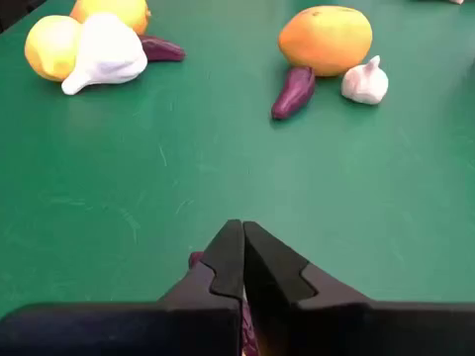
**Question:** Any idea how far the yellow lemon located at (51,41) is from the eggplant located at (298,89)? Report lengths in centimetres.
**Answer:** Straight line: 20 cm.

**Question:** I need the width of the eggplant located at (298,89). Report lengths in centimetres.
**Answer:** Something like 2 cm.

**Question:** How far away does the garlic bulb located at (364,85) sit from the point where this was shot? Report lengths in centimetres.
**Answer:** Somewhere near 25 cm.

